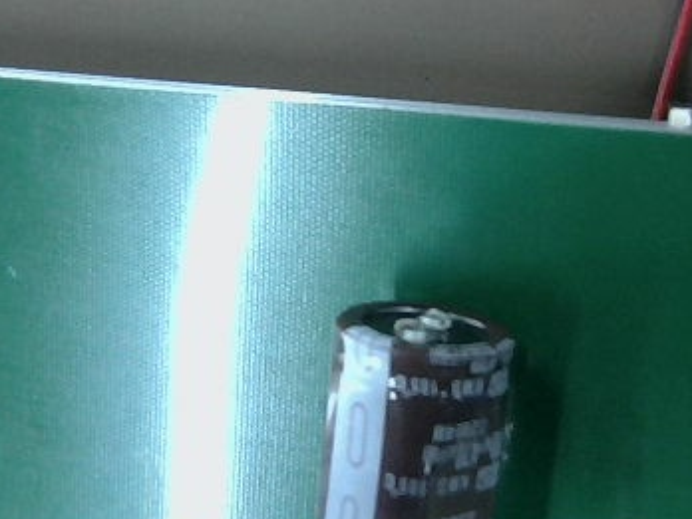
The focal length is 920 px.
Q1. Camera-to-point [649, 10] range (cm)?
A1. 21.1 cm

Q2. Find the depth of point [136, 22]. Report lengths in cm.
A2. 25.2 cm

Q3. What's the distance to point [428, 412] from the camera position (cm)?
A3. 14.4 cm

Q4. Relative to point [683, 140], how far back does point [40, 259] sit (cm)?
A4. 4.5 cm

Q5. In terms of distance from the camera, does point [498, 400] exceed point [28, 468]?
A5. no

